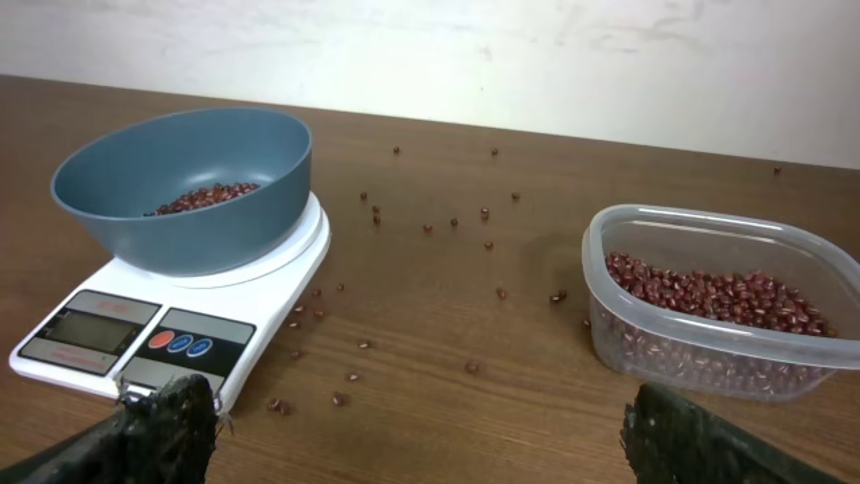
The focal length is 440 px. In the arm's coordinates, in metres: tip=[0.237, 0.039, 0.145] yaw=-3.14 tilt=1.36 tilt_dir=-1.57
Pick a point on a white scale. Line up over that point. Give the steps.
White scale: pixel (144, 328)
Where the gripper would land: below the image
Offset right in the image ~ -0.188 m
Offset up in the image ~ 0.138 m
Image right, in the arm's axes = (cos(yaw), sin(yaw)) = (cos(-3.14), sin(-3.14)) = (-1.000, -0.002)
Image up, in the arm's axes = (-sin(yaw), cos(yaw)) = (0.002, -1.000)
Move = offset right * image right + offset up * image up = -0.188 * (-1.000, -0.002) + 0.138 * (0.002, -1.000) = (0.188, -0.138) m
Goal = tip + move = (0.237, 0.039) + (0.188, -0.138) = (0.425, -0.099) m
Distance to move = sqrt(0.188**2 + (-0.138)**2) = 0.233 m
Lined up to begin with (within 0.02 m)? 0.233 >= 0.02, so no
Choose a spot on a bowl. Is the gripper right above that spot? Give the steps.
Bowl: pixel (183, 152)
Where the gripper would land: below the image
Offset right in the image ~ -0.212 m
Offset up in the image ~ 0.287 m
Image right, in the arm's axes = (cos(yaw), sin(yaw)) = (cos(-3.14), sin(-3.14)) = (-1.000, -0.002)
Image up, in the arm's axes = (-sin(yaw), cos(yaw)) = (0.002, -1.000)
Move = offset right * image right + offset up * image up = -0.212 * (-1.000, -0.002) + 0.287 * (0.002, -1.000) = (0.213, -0.287) m
Goal = tip + move = (0.237, 0.039) + (0.213, -0.287) = (0.450, -0.248) m
Distance to move = sqrt(0.213**2 + (-0.287)**2) = 0.357 m
Lined up (within 0.02 m)? 0.357 >= 0.02, so no
